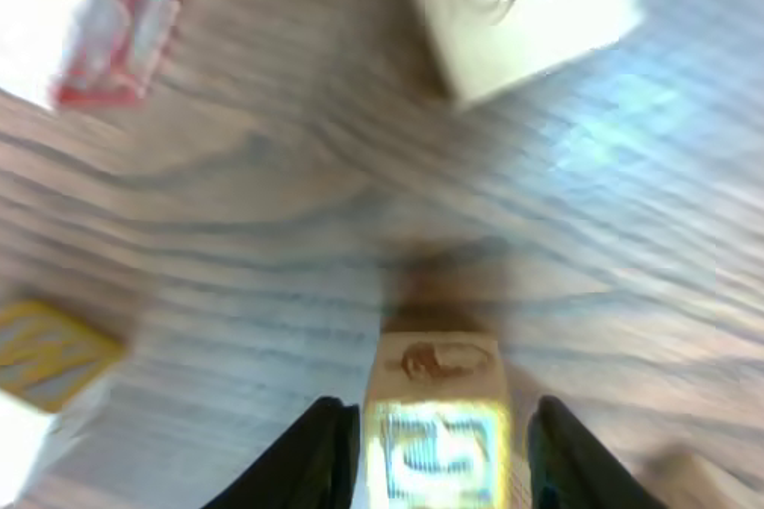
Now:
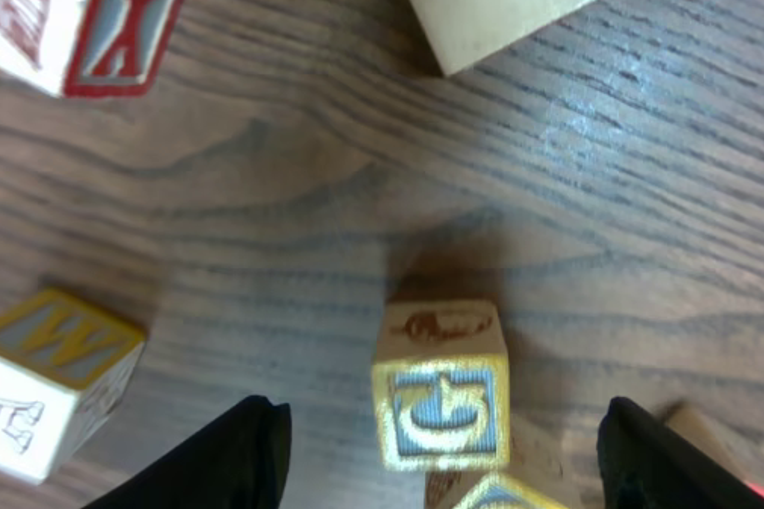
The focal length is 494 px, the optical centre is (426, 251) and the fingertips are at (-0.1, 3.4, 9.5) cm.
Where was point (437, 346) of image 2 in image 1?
[435, 385]
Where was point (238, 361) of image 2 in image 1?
[224, 382]
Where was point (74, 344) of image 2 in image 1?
[50, 361]
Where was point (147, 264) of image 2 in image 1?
[130, 277]
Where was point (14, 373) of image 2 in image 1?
out of view
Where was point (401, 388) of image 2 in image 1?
[394, 427]
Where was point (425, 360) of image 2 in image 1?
[421, 400]
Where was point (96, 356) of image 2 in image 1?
[72, 374]
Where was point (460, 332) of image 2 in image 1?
[459, 370]
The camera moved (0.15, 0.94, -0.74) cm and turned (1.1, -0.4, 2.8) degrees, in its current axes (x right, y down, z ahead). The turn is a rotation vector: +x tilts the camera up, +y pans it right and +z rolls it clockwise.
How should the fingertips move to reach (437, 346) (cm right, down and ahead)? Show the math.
Same point in image 1: (435, 385)
Lens distortion: small
Corrected for the turn = (435, 385) rotated by (-1.1, 0.4, -2.8) degrees = (445, 395)
Disparity in y = 395 − 346 = 49 px
Pixels from centre = 395 − 251 = 144 px
Depth = (focal length × move down − pixels from centre × move ahead) / disparity = (494 × 0.94 − 144 × (-0.74)) / 49 = (464.36 − (-106.56)) / 49 = 570.92 / 49 = 11.7 cm
Right of the camera = (x − centre x) × depth / focal length = (437 − 426) × 11.7 / 494 = 0.3 cm
Down from the camera = (y − centre y) × depth / focal length = (346 − 251) × 11.7 / 494 = 2.2 cm
From the fingertips = (right, down, depth) − fingertips = (0.3, 2.2, 11.7) − (-0.1, 3.4, 9.5) = (0.4, -1.2, 2.2) cm
Is that point where the fingertips would close? no
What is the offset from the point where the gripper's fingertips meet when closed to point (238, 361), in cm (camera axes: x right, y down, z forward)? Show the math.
Same point in image 1: (224, 382)
Lens distortion: small
Corrected for the turn = (224, 382) rotated by (-1.1, 0.4, -2.8) degrees = (234, 401)
Disparity in y = 401 − 361 = 40 px
Pixels from centre = 401 − 251 = 150 px
Depth = (focal length × move down − pixels from centre × move ahead) / disparity = (494 × 0.94 − 150 × (-0.74)) / 40 = (464.36 − (-111)) / 40 = 575.36 / 40 = 14.4 cm
Right of the camera = (x − centre x) × depth / focal length = (238 − 426) × 14.4 / 494 = -5.5 cm
Down from the camera = (y − centre y) × depth / focal length = (361 − 251) × 14.4 / 494 = 3.2 cm
From the fingertips = (right, down, depth) − fingertips = (-5.5, 3.2, 14.4) − (-0.1, 3.4, 9.5) = (-5.4, -0.2, 4.9) cm
Is that point where the fingertips would close? no
